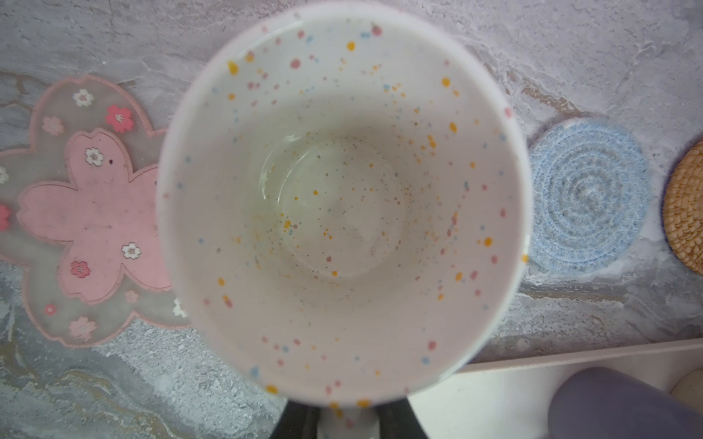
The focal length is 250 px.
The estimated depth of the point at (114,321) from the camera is 15.9 centimeters.
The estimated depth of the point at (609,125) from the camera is 17.1 centimeters.
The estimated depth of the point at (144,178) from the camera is 15.3 centimeters.
